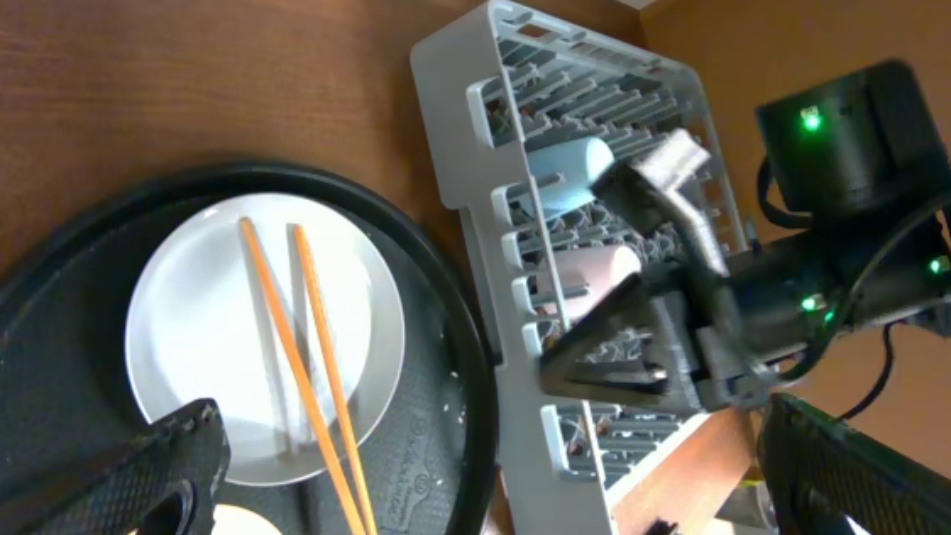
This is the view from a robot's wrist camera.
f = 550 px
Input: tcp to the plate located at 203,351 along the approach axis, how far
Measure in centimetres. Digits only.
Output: 20.0
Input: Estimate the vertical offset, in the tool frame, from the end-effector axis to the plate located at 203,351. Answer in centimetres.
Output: down 14.4
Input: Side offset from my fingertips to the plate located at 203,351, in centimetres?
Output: left 18.1
